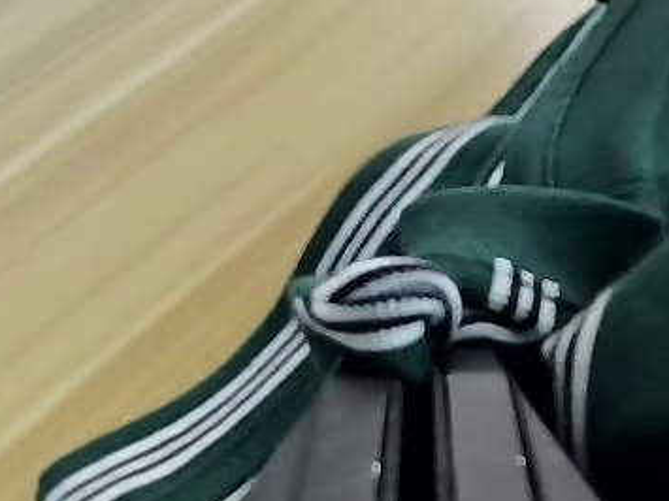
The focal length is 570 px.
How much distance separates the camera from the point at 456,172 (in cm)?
11.6

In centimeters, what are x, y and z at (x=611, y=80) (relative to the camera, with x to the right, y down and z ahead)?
(5.2, -3.2, 10.3)

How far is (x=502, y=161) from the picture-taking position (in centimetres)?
11.0

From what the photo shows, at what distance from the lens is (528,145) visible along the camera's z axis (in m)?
0.107

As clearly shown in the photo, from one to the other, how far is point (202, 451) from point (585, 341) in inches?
2.94

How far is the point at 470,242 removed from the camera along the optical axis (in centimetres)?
8.7

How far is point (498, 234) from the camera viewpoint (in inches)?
3.46

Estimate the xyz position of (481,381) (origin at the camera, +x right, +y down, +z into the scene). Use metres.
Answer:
(0.018, 0.016, 0.066)

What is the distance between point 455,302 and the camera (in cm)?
7.4

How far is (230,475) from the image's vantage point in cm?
10.9

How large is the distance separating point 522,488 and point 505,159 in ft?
0.237

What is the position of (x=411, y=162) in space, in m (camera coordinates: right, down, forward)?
(0.017, -0.019, 0.121)

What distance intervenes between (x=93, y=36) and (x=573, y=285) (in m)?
0.299

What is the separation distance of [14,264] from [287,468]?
183mm

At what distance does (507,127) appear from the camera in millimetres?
115

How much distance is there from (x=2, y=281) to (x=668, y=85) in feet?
0.675

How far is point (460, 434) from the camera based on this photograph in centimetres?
5.8

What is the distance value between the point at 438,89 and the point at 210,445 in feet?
0.445
